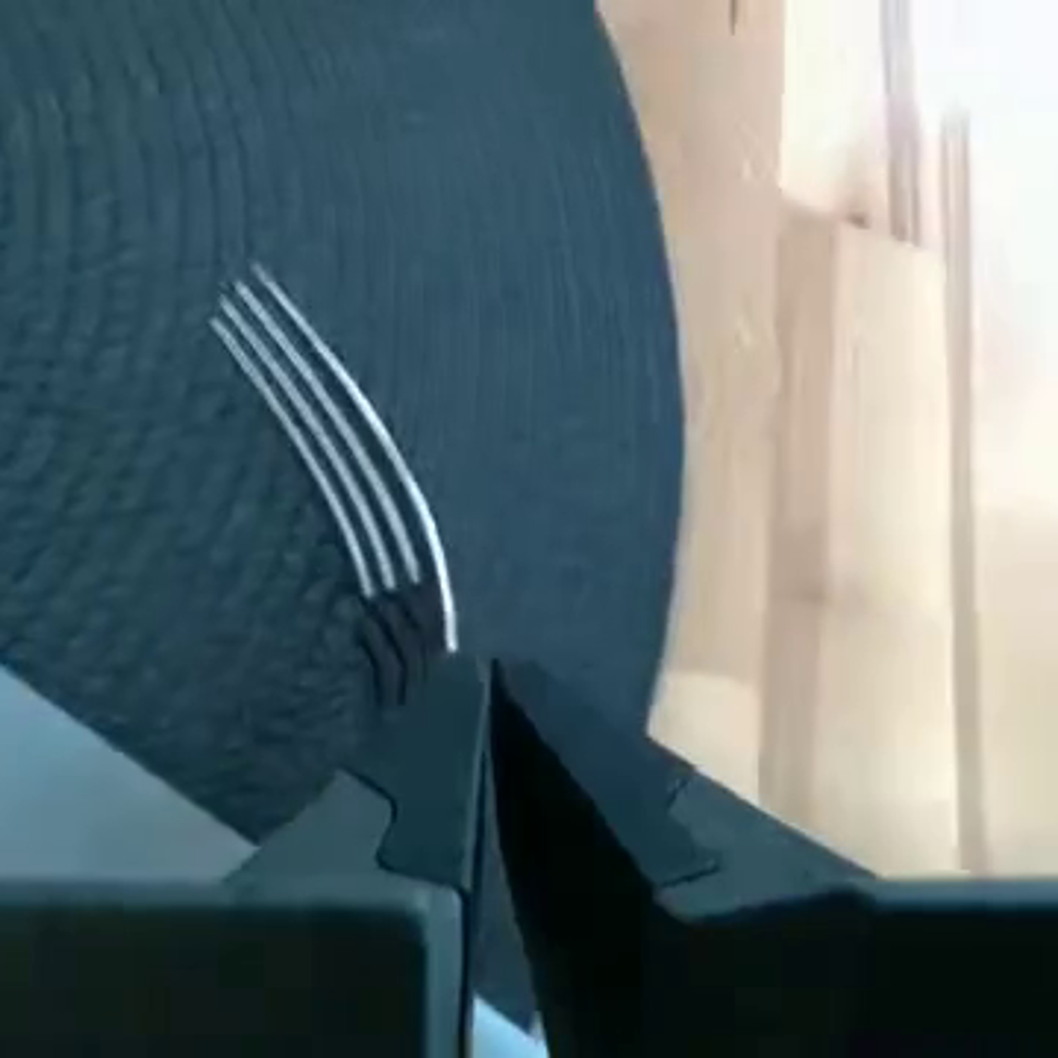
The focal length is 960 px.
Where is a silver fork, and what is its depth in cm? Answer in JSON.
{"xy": [336, 430], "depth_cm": 15.4}
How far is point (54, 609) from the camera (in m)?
0.134
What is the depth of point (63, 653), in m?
0.133
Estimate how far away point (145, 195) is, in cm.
15.6
